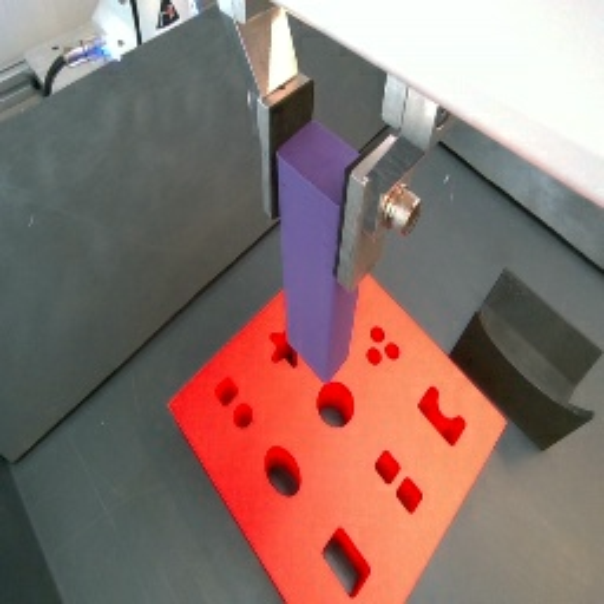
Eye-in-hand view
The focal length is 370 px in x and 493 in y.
Q1. Can you tell how far pixel 529,536 is from the camera? (Unit: cm)
A1. About 35.5 centimetres

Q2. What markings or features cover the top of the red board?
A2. It has cut-out holes in various shapes, including ovals, rectangles and a star.

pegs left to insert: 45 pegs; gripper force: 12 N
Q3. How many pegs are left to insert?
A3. 45 pegs

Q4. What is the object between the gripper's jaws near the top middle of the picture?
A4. It is a long purple block.

Q5. Would pixel 428,293 be farther from the viewpoint than the flat red block at 329,508?
A5. Yes

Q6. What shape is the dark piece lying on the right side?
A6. It is a block with a curved, scooped-out side.

